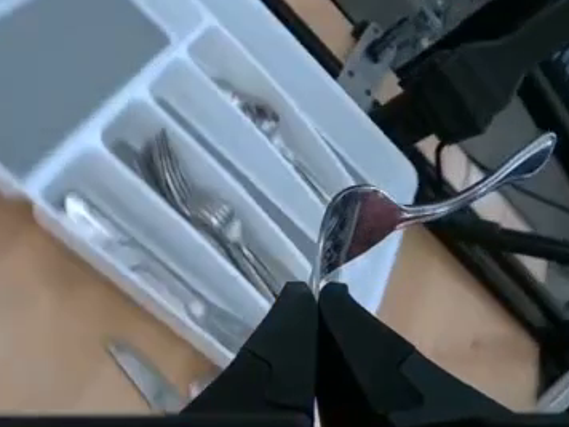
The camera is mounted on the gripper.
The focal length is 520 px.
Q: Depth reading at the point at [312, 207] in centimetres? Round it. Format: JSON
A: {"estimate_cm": 48}
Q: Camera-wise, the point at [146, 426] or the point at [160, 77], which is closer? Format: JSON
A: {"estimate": "point at [146, 426]"}
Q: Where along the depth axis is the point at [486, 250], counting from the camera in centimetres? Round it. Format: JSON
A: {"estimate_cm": 65}
